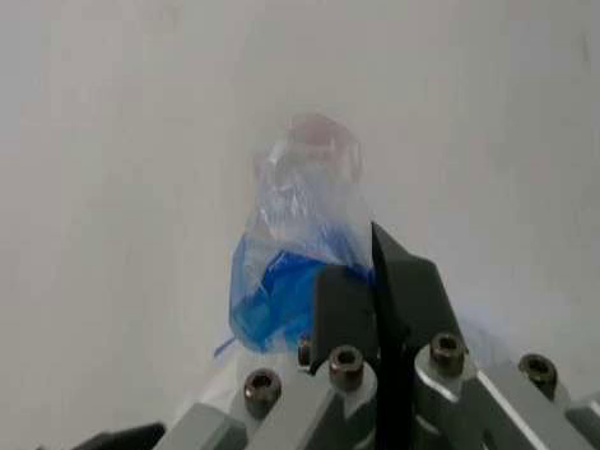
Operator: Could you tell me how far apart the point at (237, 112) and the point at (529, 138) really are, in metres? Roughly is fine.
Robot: ~0.32 m
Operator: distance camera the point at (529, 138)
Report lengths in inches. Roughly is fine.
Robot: ~14 in
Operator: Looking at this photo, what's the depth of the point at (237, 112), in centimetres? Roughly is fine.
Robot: ~50 cm
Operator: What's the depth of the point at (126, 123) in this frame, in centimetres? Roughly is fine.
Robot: ~58 cm
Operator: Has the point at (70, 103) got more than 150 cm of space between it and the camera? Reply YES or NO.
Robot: NO
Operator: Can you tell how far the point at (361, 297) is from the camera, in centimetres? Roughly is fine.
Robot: ~11 cm
